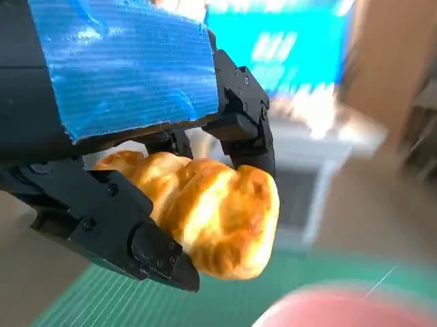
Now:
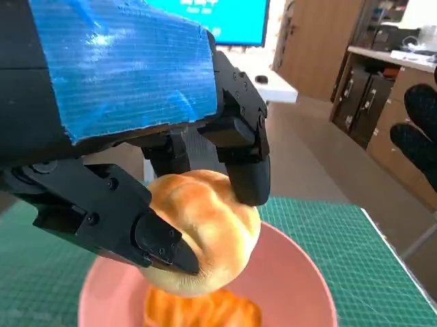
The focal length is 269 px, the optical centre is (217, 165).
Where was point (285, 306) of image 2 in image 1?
out of view
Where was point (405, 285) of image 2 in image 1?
out of view
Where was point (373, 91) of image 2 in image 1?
out of view
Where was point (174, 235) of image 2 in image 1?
on the gripper
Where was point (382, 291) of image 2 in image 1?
out of view
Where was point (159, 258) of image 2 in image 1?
on the gripper
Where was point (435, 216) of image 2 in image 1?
out of view
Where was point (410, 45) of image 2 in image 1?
out of view
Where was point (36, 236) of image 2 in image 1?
[109, 306]
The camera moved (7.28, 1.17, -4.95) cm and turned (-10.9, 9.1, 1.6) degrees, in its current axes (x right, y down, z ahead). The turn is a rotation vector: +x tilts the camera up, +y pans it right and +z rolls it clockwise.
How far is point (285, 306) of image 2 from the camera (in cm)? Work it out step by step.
Same point in image 1: out of view, so can't triangulate
Estimated depth ~ 25.5 cm
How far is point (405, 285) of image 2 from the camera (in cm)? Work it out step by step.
Same point in image 1: out of view, so can't triangulate
Estimated depth ~ 35.0 cm
